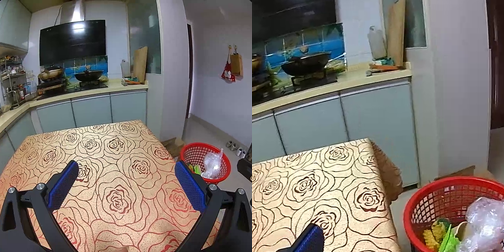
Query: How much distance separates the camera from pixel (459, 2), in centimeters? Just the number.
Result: 84.2
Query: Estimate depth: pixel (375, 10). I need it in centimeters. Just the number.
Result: 154.1
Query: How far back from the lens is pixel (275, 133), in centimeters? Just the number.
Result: 111.5
